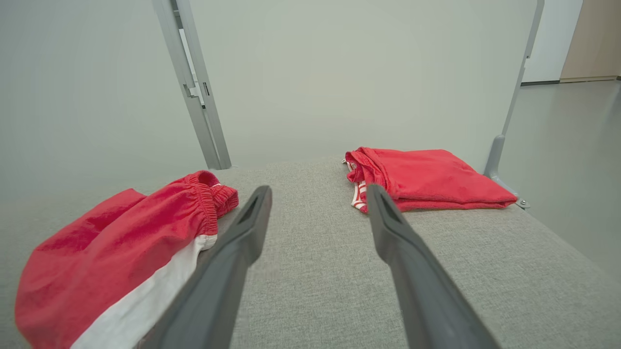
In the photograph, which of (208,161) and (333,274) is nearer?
(333,274)

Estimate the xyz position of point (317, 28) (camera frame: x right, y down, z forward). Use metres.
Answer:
(0.018, -0.380, 0.625)

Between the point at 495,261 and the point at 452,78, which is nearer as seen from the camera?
the point at 495,261

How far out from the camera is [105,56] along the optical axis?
60.2 centimetres

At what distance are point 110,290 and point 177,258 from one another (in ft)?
0.216

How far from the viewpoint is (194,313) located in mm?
56

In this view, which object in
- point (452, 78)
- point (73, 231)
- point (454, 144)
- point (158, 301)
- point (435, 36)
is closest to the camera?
point (158, 301)

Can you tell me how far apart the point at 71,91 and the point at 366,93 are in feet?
2.723

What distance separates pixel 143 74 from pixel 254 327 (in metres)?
0.713

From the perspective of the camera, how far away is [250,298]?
21.8 centimetres

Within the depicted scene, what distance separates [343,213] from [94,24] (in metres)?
0.761

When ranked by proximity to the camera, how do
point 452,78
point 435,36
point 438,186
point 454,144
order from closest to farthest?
1. point 438,186
2. point 435,36
3. point 452,78
4. point 454,144

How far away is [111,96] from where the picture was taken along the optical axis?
647 mm

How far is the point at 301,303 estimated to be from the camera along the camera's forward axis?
21.1cm

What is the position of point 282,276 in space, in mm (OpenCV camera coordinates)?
(-28, 102, 236)

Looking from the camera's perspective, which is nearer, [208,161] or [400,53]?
[400,53]

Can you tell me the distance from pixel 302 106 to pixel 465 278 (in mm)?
600

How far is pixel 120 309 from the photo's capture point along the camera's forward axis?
154mm

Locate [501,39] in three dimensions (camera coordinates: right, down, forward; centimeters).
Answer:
(56.5, -39.6, 68.7)

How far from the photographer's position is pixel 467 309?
0.058m

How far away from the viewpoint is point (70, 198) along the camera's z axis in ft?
1.355

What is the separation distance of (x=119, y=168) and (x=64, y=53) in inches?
13.35

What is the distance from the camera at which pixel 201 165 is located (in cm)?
76.8
